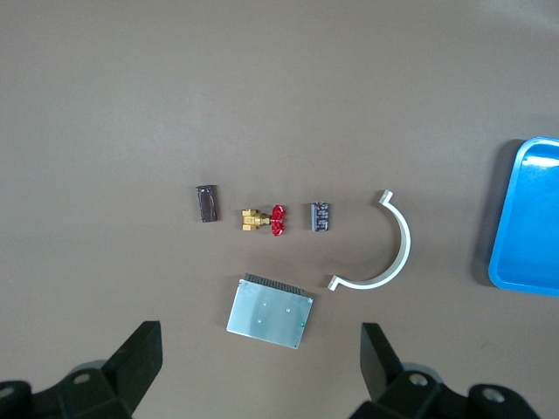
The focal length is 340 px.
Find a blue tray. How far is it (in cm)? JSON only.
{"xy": [525, 257], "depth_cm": 60.4}
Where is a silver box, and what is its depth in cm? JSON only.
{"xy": [271, 310], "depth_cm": 58.1}
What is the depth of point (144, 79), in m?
0.562
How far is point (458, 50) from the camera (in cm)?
55.8
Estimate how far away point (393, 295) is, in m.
0.617
